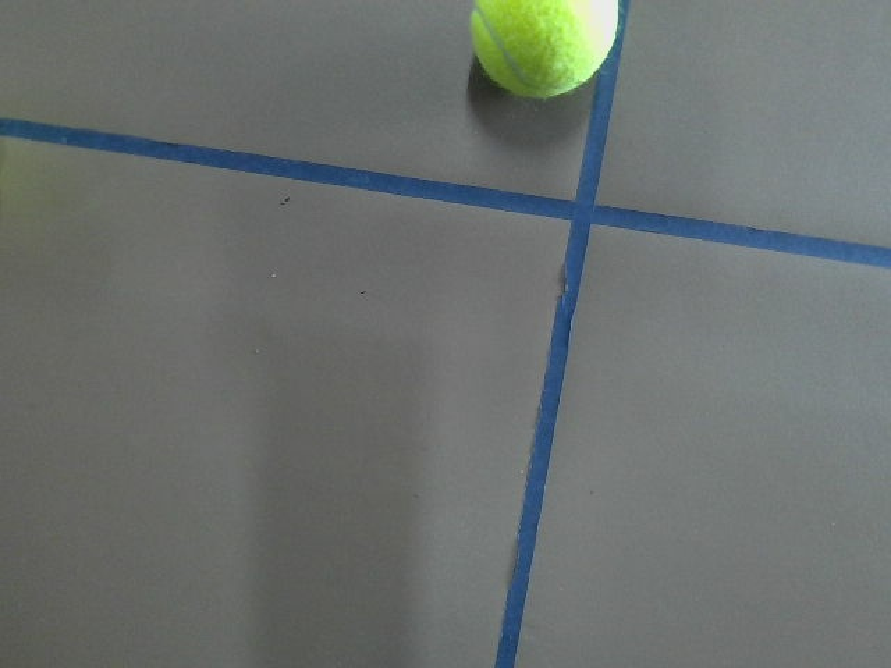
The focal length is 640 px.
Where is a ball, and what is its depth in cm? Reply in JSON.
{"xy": [543, 43], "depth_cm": 28.0}
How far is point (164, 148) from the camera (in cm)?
35.4
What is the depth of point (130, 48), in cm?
35.3
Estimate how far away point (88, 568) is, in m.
0.369
